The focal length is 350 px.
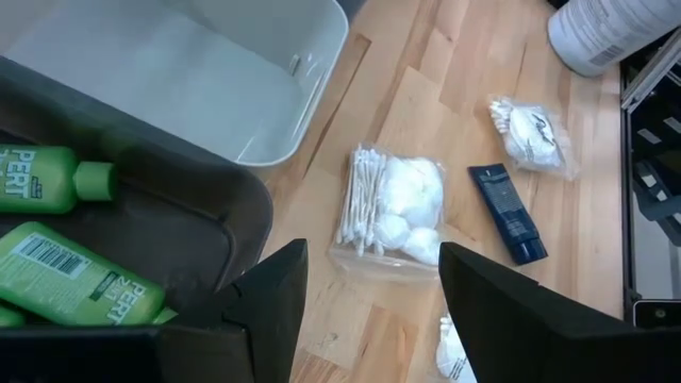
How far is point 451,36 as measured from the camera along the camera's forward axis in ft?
1.29

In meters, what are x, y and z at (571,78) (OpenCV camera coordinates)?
(0.312, -0.159, 0.466)

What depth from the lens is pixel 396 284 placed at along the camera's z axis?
0.27 metres

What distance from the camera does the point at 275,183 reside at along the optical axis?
259 mm

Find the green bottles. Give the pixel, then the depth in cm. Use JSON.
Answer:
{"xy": [63, 243], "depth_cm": 17.6}

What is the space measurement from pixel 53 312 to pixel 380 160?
0.22 metres

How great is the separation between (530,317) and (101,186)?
8.38 inches

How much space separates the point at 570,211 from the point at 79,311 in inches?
17.16

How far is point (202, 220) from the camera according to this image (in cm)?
22.9

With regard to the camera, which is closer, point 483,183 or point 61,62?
point 61,62

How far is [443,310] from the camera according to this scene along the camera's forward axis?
10.95 inches

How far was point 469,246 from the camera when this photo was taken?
309 millimetres

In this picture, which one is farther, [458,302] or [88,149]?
[88,149]

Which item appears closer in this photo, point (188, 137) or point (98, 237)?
point (98, 237)

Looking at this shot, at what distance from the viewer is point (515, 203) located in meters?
0.32

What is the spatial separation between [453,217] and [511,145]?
0.11 metres

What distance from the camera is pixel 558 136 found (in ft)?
1.26

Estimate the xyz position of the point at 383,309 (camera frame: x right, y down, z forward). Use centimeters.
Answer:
(3.0, 8.6, 26.0)
